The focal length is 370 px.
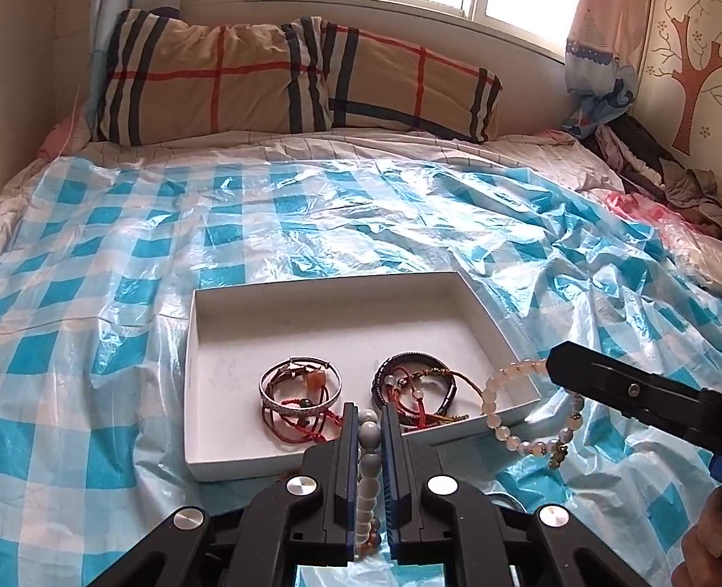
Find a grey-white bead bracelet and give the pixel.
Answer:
(370, 452)

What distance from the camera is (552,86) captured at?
1.135 meters

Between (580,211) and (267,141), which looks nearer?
(580,211)

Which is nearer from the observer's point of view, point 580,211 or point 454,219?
point 454,219

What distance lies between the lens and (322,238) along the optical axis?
511 millimetres

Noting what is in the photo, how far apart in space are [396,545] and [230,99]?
3.176 ft

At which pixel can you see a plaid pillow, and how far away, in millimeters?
(295, 79), 830 millimeters

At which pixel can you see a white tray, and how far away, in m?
(224, 316), 0.350 m

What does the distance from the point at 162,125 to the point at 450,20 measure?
3.165ft

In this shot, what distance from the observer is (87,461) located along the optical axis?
0.210 m

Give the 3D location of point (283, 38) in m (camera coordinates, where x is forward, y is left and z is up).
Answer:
(0.799, 0.209, 0.694)

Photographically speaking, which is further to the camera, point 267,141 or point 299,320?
point 267,141

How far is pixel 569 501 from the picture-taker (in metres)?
0.226

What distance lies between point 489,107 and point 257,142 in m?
0.758

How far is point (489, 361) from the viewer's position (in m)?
0.358

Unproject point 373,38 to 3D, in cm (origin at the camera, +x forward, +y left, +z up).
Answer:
(88.5, -3.4, 75.4)

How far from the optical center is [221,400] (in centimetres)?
28.5

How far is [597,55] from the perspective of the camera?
929mm

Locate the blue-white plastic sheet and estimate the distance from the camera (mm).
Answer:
(70, 304), 320 mm

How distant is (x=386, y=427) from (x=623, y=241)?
698 mm

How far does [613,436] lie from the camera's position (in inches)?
11.16
